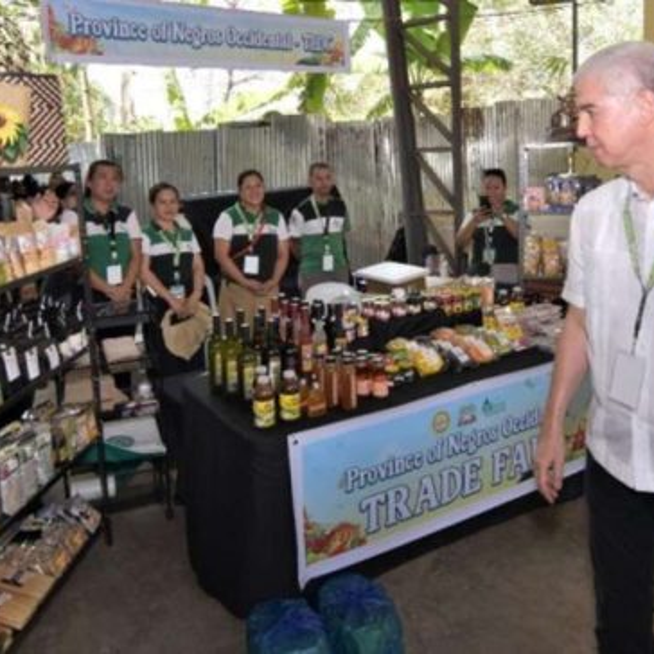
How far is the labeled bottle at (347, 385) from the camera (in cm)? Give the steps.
Edge pixels: (348, 353), (348, 411)
True size ≈ 21.9 cm
Apparent size = 411 − 353 = 58 px
Focal length ≈ 840 px
Distance from the camera = focal length × true size ÷ apparent size = 840 × 21.9 ÷ 58 = 317.2 cm
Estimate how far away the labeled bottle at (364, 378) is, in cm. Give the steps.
Edge pixels: (363, 355), (363, 397)
True size ≈ 16.5 cm
Apparent size = 397 − 355 = 42 px
Distance from the camera = focal length × true size ÷ apparent size = 840 × 16.5 ÷ 42 = 330.0 cm
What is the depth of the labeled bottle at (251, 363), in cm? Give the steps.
Edge pixels: (250, 326), (250, 401)
True size ≈ 28.6 cm
Apparent size = 401 − 326 = 75 px
Distance from the camera = focal length × true size ÷ apparent size = 840 × 28.6 ÷ 75 = 320.3 cm
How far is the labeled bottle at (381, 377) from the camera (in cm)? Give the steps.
Edge pixels: (382, 356), (379, 398)
True size ≈ 16.2 cm
Apparent size = √((382 − 379)² + (398 − 356)²) = 42 px
Distance from the camera = focal length × true size ÷ apparent size = 840 × 16.2 ÷ 42 = 324.0 cm
